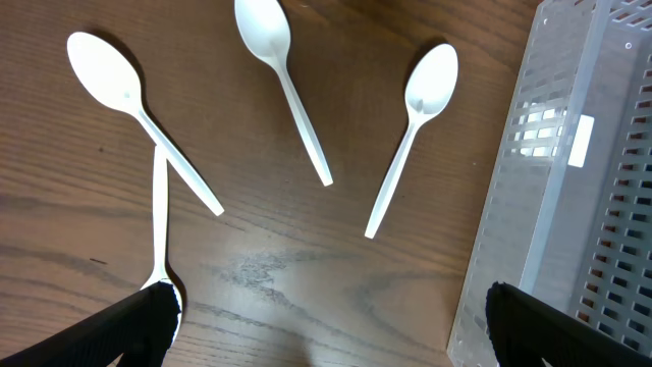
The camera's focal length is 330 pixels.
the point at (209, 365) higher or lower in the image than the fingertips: lower
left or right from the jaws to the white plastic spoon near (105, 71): left
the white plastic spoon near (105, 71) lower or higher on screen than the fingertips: higher
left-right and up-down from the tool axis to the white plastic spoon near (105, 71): left by 6.7 in, up by 1.5 in
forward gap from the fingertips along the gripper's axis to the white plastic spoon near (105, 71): 7.5 in
